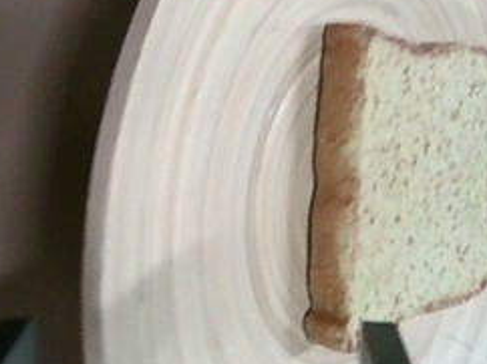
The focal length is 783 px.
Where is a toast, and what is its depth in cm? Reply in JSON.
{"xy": [433, 172], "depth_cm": 29.8}
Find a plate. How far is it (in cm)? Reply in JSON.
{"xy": [200, 201], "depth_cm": 21.3}
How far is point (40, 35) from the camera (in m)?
0.210
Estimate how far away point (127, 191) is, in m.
0.182
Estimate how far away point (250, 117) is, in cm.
23.1
